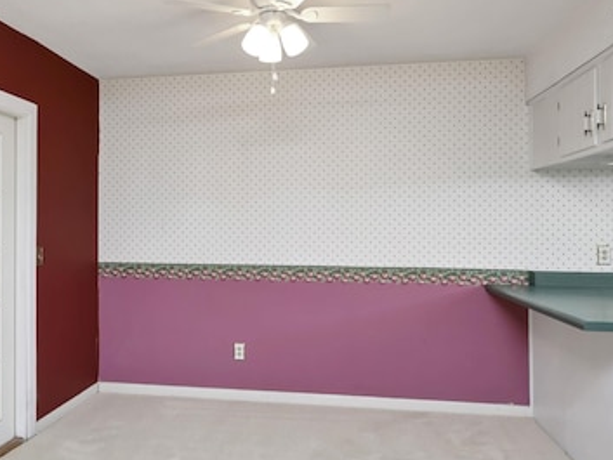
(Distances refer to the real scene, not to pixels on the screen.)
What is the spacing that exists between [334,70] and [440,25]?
97 cm

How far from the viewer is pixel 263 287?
422cm

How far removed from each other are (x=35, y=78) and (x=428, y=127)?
8.54 ft

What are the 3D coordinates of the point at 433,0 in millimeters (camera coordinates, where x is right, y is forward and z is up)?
(617, 3017, 1146)

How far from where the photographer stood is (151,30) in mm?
3245

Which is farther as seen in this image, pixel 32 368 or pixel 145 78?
pixel 145 78

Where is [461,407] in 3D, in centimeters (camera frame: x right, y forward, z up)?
(104, 414, -122)

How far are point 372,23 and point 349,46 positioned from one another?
405 mm

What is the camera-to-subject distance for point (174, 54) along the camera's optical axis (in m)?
3.72

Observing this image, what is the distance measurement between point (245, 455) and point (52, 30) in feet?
8.71

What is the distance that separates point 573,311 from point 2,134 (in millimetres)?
3055

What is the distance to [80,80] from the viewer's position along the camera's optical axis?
3.99 metres

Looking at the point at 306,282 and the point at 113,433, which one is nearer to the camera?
the point at 113,433

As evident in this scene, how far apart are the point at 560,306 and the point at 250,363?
212 centimetres

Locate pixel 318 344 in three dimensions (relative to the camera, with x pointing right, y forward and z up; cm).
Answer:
(7, 419, -82)

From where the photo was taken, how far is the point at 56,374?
3625 mm

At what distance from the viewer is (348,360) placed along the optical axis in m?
4.18

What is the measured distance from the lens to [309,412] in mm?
3992

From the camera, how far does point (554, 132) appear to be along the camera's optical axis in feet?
12.1

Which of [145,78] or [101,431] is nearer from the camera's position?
[101,431]

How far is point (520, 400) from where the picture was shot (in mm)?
4130
